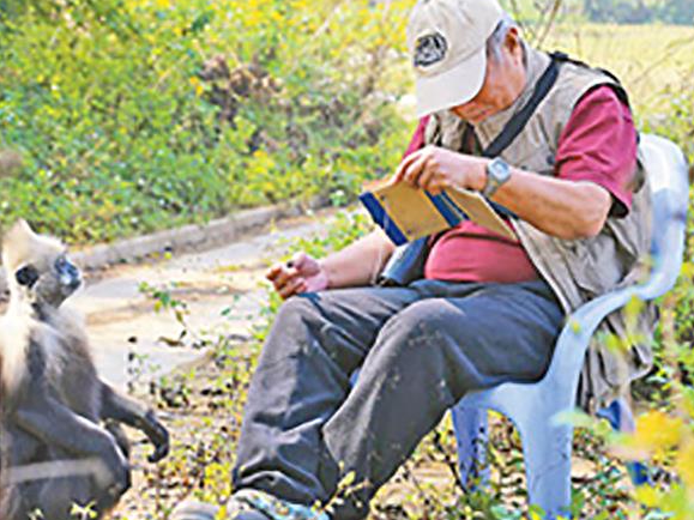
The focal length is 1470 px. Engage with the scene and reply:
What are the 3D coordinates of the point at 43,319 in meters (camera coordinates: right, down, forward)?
(-0.80, 0.16, 3.88)

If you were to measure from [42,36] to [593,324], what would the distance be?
29.4 feet

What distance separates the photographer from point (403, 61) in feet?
56.8

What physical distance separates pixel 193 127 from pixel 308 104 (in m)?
2.08

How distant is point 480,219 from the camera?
353 cm

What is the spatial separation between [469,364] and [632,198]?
0.66 meters

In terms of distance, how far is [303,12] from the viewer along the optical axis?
1662 centimetres

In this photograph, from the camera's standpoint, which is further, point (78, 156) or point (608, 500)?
point (78, 156)

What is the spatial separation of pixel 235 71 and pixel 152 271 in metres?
5.22

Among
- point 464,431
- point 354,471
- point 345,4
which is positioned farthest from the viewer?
point 345,4

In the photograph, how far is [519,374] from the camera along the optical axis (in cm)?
355

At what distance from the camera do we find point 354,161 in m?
14.7

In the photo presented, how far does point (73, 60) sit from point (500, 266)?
8.54 meters

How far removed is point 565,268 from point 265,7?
12400 mm

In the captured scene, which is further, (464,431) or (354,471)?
(464,431)

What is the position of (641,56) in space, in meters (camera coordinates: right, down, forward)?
(1.88, -1.29, 9.40)

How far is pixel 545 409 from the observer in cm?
352

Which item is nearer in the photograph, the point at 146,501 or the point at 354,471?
the point at 354,471

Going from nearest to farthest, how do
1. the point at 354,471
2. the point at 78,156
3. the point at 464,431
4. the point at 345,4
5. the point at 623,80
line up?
the point at 354,471 → the point at 464,431 → the point at 623,80 → the point at 78,156 → the point at 345,4

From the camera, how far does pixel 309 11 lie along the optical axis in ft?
56.8

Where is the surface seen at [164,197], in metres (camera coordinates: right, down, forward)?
(-1.45, -0.50, 11.68)

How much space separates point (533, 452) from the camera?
3.50m

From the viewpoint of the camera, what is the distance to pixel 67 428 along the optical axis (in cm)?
371
